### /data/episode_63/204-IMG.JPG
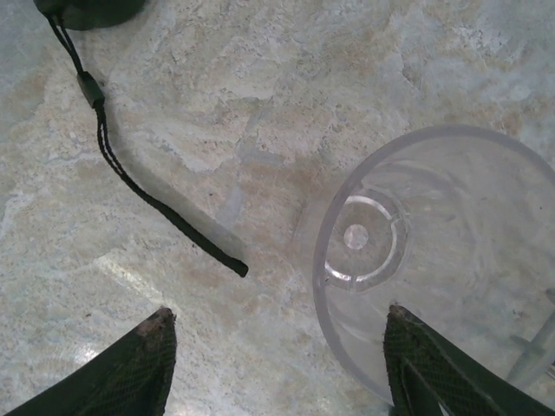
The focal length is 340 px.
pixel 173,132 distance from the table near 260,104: 5 cm.
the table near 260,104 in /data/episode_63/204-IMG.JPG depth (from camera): 18 cm.
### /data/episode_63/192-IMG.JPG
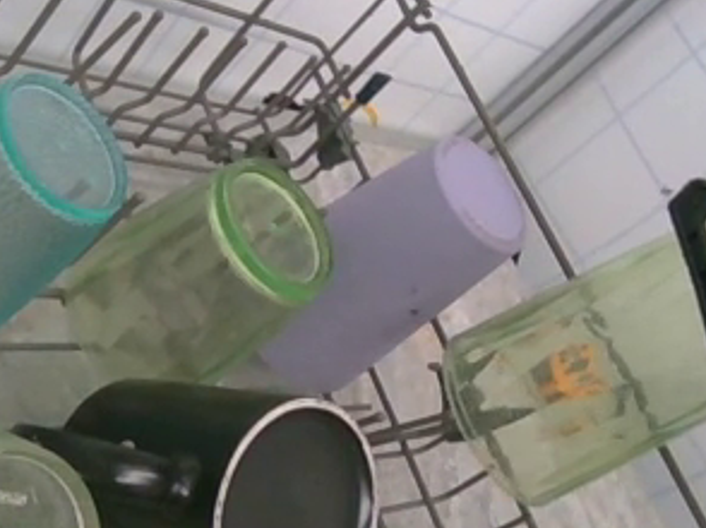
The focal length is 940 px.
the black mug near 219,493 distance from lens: 28 cm.
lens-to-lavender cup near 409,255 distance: 42 cm.
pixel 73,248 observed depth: 31 cm.
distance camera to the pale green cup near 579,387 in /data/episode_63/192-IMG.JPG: 37 cm.
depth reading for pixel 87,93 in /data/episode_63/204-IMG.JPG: 16 cm.
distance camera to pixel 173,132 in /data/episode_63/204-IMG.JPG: 17 cm.
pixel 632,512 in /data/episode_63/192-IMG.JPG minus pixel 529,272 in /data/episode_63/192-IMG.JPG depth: -14 cm.
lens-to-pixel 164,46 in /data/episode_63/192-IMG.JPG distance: 64 cm.
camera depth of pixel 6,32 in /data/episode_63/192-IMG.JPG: 56 cm.
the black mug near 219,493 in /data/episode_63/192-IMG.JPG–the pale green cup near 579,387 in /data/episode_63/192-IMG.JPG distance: 16 cm.
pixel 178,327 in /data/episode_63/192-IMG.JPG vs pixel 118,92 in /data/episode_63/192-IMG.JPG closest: Pixel 178,327 in /data/episode_63/192-IMG.JPG.
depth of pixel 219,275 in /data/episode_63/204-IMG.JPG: 18 cm.
